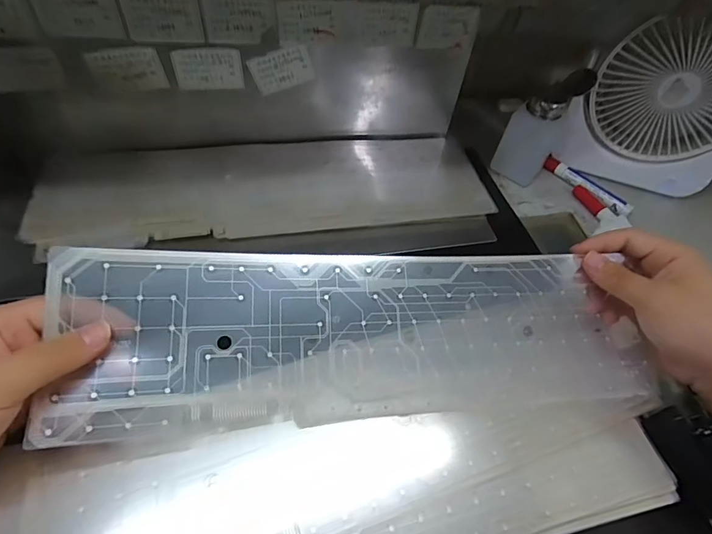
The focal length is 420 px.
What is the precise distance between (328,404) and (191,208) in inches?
9.48

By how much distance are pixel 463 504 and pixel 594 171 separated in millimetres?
448

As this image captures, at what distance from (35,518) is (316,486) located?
0.498 ft

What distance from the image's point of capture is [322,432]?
0.903 ft

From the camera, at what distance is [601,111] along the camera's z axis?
19.42 inches

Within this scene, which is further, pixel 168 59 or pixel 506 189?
pixel 506 189

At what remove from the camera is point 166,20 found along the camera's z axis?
1.209 feet

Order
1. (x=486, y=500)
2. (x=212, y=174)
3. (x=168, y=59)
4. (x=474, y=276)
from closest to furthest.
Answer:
(x=486, y=500)
(x=474, y=276)
(x=168, y=59)
(x=212, y=174)

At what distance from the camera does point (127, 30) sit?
1.214 ft

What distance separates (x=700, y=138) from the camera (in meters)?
0.450

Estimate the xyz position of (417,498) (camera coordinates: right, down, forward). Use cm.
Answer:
(3.8, 14.2, 25.7)

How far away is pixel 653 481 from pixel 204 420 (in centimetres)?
29.9

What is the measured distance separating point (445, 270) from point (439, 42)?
0.260 m

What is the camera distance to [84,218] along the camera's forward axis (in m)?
0.388

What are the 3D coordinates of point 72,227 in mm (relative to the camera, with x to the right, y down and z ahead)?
(-246, -35, 381)

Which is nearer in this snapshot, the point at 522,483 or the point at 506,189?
the point at 522,483

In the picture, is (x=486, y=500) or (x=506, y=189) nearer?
(x=486, y=500)

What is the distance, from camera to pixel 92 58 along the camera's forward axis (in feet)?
1.261

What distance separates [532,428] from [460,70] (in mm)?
369

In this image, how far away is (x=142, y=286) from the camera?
0.883 ft

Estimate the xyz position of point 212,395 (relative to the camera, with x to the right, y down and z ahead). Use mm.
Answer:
(-87, 79, 262)

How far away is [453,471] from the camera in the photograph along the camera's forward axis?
267 mm

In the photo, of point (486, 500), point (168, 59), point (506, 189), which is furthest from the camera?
point (506, 189)
